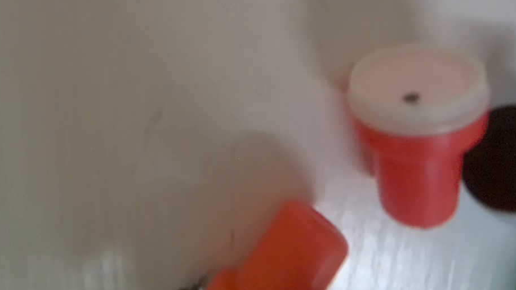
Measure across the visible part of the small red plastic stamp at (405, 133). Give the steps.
True span ~ 2.3 cm
Edges: (355, 126), (476, 143)
Span in the image = sqrt((476 - 355)**2 + (143 - 126)**2) = 122 px
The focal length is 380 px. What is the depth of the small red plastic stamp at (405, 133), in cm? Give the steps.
Depth = focal length * true span / span in the image = 380 * 2.3 / 122 = 7.2 cm
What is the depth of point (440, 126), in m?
0.069
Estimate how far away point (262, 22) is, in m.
0.082
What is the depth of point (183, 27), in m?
0.080
